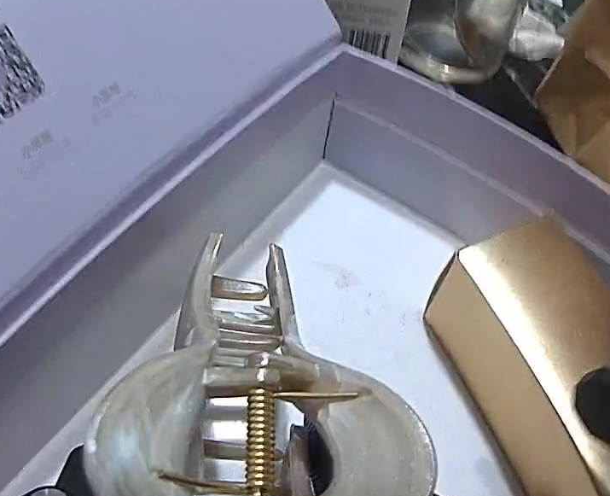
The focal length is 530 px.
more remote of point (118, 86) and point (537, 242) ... Point (537, 242)
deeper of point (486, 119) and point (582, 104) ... Point (582, 104)
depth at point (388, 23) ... 217 millimeters
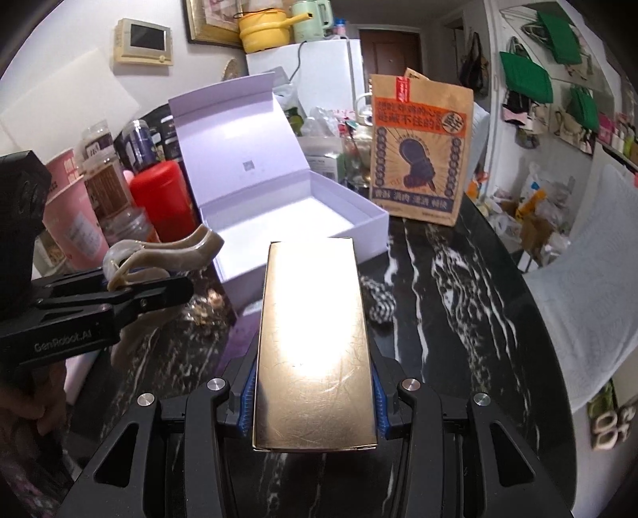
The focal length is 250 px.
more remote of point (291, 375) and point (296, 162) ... Point (296, 162)
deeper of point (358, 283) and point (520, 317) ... Point (520, 317)
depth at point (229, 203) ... 409 millimeters
